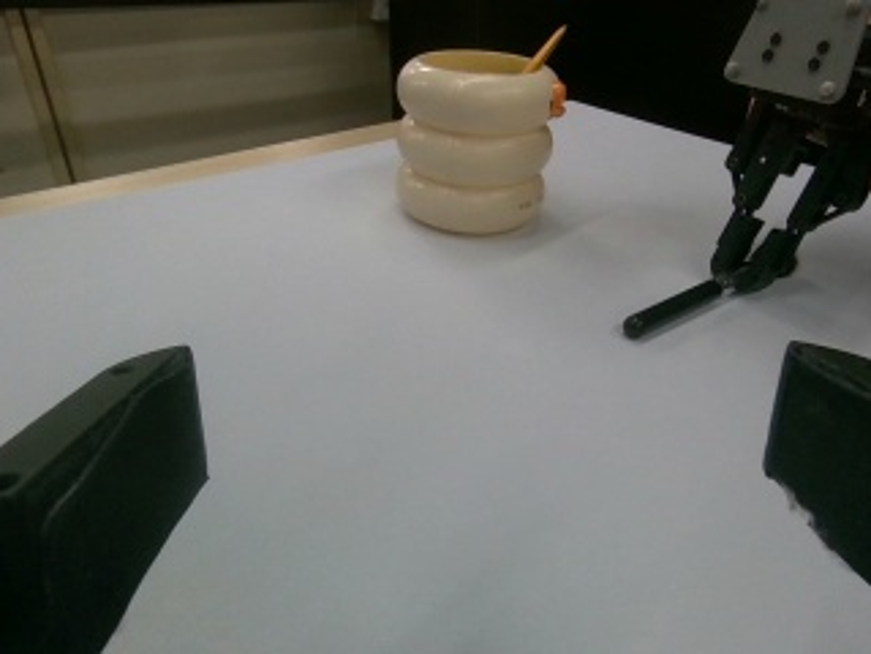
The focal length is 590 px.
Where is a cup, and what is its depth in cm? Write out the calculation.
Location: (474, 137)
Endpoints: (398, 141), (551, 141)
Size in the image = 551 - 398 = 153 px
Real size ~ 9.6 cm
Distance = focal length * real size / size in the image = 590 * 9.6 / 153 = 37.0 cm
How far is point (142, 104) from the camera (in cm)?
141.0
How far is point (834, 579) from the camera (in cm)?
19.1
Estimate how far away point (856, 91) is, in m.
0.275
